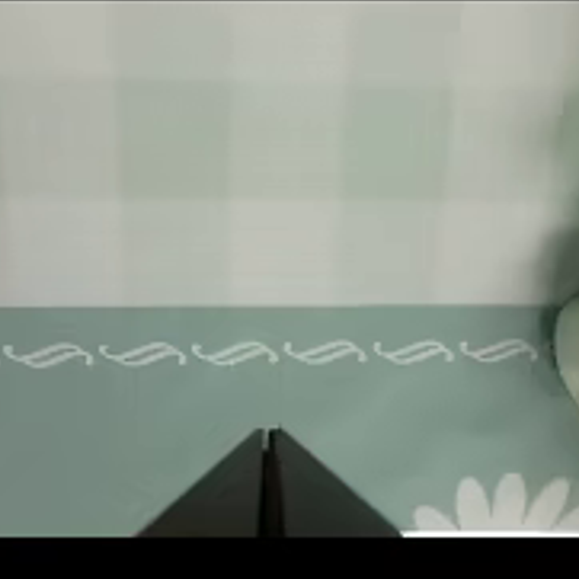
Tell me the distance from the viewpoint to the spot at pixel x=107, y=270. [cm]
28 cm
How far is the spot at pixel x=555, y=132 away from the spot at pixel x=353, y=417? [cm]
14 cm
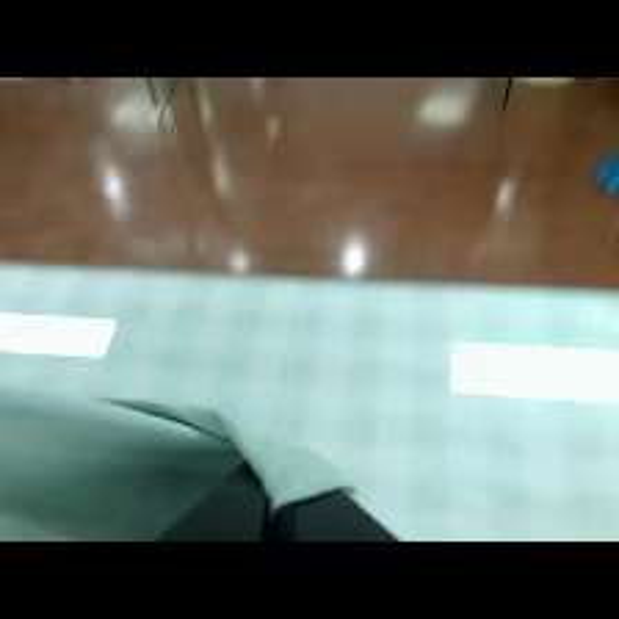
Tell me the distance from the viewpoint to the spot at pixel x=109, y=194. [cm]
97 cm
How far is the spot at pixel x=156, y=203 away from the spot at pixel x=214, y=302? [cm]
22 cm
